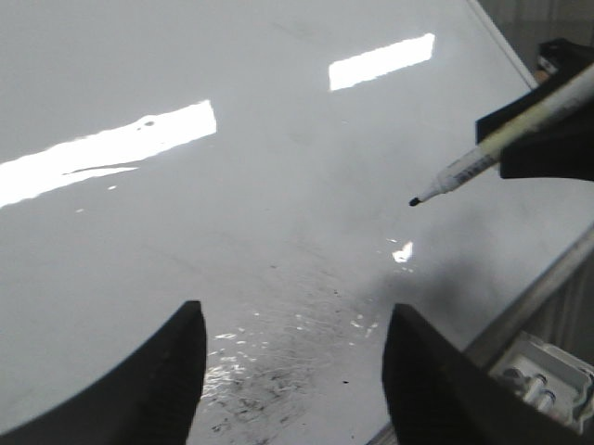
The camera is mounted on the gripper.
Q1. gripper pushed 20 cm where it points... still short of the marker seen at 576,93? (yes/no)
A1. No

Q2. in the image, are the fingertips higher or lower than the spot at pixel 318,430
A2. Higher

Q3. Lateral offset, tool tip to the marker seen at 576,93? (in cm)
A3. right: 16

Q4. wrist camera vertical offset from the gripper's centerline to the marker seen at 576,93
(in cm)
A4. up: 4

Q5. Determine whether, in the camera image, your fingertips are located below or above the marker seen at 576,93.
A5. Below

